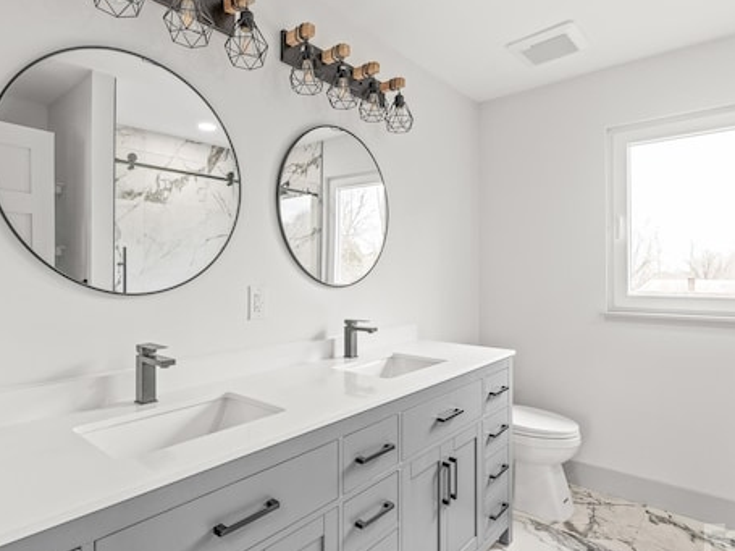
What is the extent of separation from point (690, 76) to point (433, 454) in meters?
2.30

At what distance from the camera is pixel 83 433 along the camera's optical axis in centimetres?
111

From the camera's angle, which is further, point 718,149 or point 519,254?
point 519,254

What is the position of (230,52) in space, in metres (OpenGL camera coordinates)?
(-0.48, 0.78, -1.64)

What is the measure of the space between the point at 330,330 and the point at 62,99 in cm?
126

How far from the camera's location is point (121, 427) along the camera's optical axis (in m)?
1.18

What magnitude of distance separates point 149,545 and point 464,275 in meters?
2.44

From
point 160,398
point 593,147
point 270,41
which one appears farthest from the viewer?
point 593,147

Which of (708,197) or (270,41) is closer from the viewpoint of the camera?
(270,41)

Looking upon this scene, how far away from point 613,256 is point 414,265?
113 centimetres

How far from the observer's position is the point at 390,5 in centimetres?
207

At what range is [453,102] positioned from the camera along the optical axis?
2926mm

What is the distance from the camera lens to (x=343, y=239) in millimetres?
2124

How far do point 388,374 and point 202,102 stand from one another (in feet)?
4.38

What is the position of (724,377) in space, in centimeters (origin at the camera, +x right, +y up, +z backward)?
(173, -50, -236)

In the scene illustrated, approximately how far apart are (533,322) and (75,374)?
8.10 feet

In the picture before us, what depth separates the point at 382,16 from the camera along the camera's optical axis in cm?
215

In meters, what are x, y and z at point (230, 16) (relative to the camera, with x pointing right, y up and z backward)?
(-0.48, 0.89, -1.62)

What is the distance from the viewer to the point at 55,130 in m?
1.22

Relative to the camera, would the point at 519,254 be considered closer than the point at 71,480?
No

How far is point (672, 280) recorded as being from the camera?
2558mm

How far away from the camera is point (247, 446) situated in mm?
1015

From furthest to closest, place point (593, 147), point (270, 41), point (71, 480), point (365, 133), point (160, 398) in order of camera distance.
point (593, 147)
point (365, 133)
point (270, 41)
point (160, 398)
point (71, 480)
